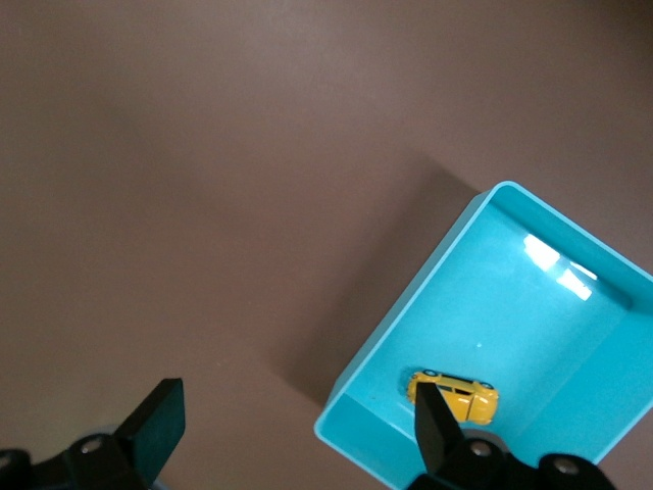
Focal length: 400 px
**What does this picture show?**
It shows a view from above of a yellow toy car in a blue bin on a brown surface, with black gripper fingers at the bottom edge.

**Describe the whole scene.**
A bright blue plastic bin sits on a plain brown surface, with a small yellow toy car inside it. Two black gripper fingers reach in from the bottom edge, one of them overlapping the bin and partly covering the car.

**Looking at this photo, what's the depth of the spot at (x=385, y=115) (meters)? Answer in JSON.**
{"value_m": 0.459}

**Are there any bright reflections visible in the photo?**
Yes, there are bright white reflections on a shiny surface on the right side.

